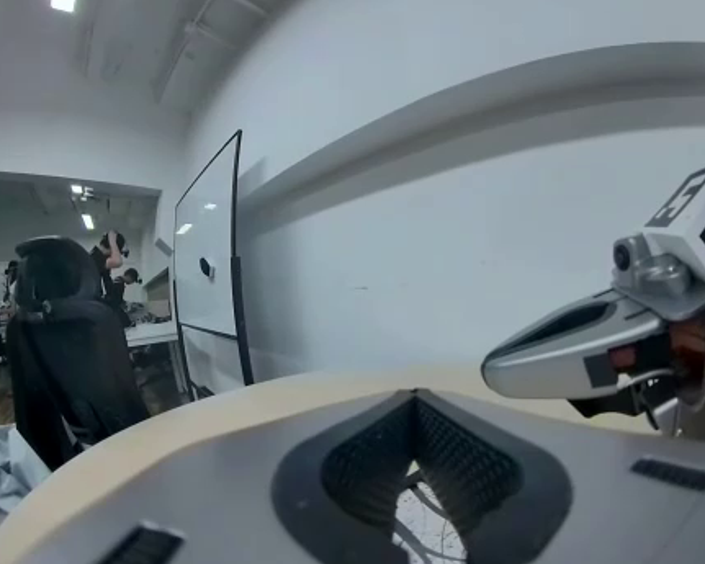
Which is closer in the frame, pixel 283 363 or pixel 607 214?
pixel 607 214

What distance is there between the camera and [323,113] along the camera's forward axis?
841 millimetres

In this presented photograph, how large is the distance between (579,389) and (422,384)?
522 mm

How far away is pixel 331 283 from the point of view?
106.6cm

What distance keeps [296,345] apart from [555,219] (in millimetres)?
1227

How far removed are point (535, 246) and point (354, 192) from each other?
0.69m

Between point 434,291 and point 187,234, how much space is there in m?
1.68

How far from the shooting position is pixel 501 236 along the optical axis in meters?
0.59

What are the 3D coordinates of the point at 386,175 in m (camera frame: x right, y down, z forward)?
(0.114, -0.385, 0.841)

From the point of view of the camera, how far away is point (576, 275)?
0.46 m

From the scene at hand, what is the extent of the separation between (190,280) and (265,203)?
717mm

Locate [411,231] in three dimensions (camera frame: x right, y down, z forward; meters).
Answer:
(0.191, -0.168, 0.784)

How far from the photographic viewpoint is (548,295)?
0.51 meters

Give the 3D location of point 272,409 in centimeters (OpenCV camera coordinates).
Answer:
(-19.4, 29.5, 55.0)

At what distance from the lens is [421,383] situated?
57.9cm

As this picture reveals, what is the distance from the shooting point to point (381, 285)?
2.890 feet

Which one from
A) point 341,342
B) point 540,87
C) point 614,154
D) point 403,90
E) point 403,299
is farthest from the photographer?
point 341,342

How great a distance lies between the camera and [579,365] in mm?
87

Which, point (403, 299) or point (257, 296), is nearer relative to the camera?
point (403, 299)

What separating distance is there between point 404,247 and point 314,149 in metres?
0.50

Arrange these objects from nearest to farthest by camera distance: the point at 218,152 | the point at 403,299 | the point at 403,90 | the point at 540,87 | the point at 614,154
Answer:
1. the point at 614,154
2. the point at 540,87
3. the point at 403,90
4. the point at 403,299
5. the point at 218,152

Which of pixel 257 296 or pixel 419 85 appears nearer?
pixel 419 85

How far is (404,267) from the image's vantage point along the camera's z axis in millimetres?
810
